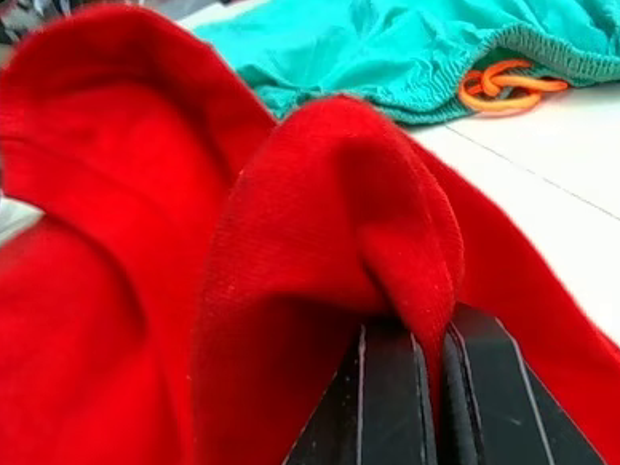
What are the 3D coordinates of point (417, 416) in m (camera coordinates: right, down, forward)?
(0.011, 0.019, 0.064)

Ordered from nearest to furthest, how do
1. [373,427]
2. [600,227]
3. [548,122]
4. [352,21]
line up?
[373,427]
[600,227]
[548,122]
[352,21]

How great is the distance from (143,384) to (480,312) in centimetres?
13.2

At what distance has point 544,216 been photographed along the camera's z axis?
0.263 meters

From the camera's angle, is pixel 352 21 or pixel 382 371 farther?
pixel 352 21

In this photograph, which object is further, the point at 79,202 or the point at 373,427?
the point at 79,202

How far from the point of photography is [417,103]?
0.361 m

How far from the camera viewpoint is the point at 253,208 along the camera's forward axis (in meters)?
0.083

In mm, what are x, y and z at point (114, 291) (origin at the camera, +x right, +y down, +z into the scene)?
(-58, 18, 194)

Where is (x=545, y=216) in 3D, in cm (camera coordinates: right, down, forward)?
(10.2, -0.7, 26.3)

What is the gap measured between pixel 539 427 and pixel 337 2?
1.777 feet

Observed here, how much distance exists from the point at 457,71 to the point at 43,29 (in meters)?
0.233

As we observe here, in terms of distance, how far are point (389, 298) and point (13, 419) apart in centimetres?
13.7

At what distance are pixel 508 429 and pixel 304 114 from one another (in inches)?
1.99

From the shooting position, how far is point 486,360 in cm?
7.0

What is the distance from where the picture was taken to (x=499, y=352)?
0.234 feet

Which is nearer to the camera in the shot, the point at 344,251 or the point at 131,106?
the point at 344,251

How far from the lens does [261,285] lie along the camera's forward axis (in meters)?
0.082

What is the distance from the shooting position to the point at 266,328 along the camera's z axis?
0.281 ft

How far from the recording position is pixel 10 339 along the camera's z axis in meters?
0.187

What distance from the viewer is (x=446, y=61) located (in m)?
0.371

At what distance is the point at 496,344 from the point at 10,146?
0.166 meters

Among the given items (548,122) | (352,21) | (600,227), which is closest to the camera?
(600,227)
